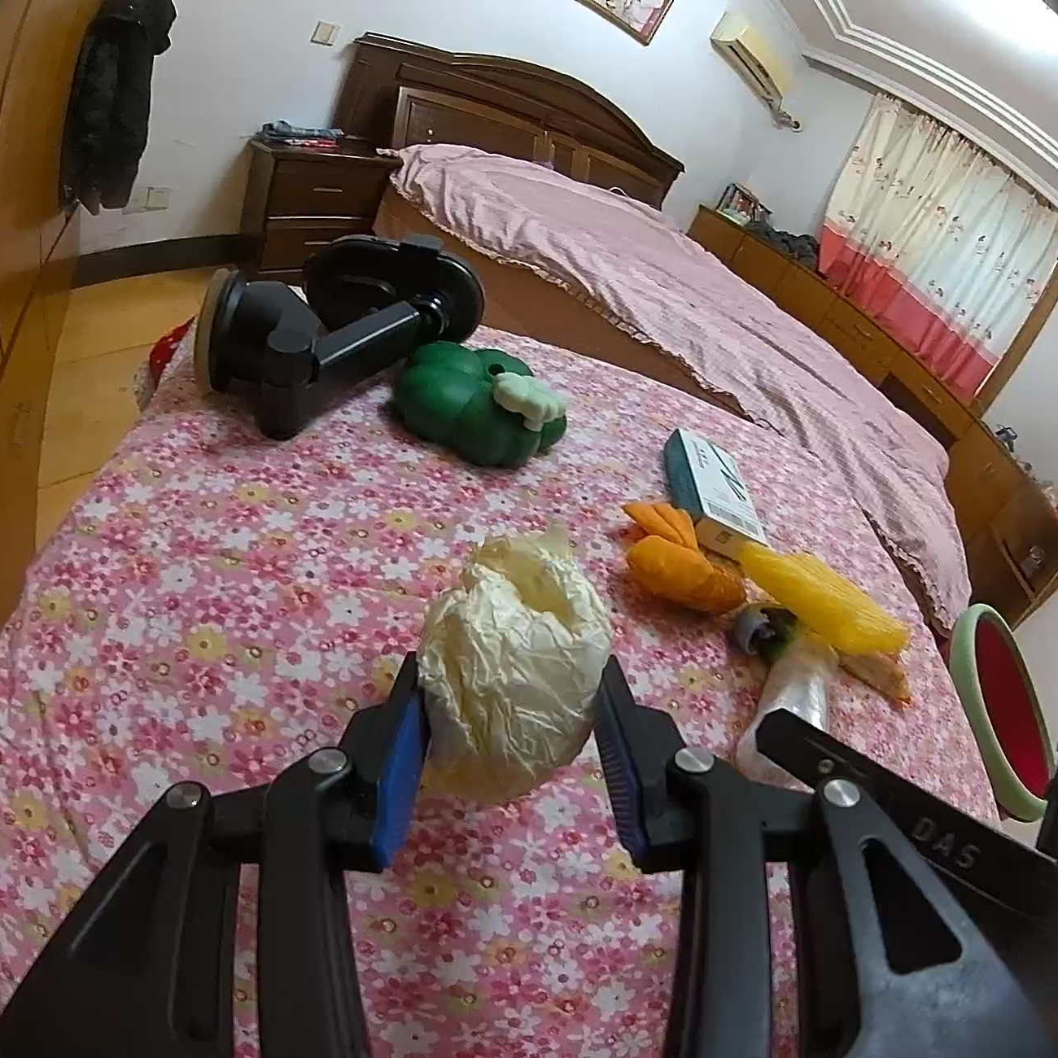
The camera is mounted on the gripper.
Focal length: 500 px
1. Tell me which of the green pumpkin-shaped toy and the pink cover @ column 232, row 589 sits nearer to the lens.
the pink cover
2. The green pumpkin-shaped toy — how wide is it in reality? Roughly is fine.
9 centimeters
